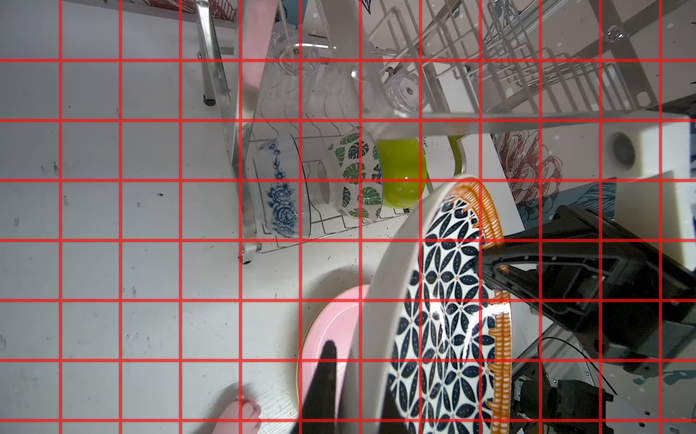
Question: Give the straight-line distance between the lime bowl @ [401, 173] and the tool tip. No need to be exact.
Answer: roughly 10 inches

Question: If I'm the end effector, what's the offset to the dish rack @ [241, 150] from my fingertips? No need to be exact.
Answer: left by 3 inches; up by 2 inches; forward by 5 inches

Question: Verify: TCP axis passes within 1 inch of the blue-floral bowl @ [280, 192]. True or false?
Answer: false

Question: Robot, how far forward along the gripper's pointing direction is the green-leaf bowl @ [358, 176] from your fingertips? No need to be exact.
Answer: roughly 8 inches

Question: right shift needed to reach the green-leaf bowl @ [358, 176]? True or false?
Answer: true

